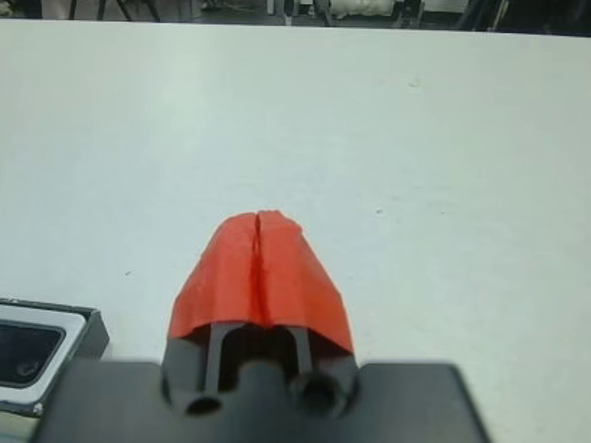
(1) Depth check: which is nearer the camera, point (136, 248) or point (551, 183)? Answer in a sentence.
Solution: It looks like point (136, 248) is nearer.
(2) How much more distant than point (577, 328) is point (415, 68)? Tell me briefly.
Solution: Something like 28 cm.
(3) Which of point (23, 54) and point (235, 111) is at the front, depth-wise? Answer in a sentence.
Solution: Point (235, 111) is closer to the camera.
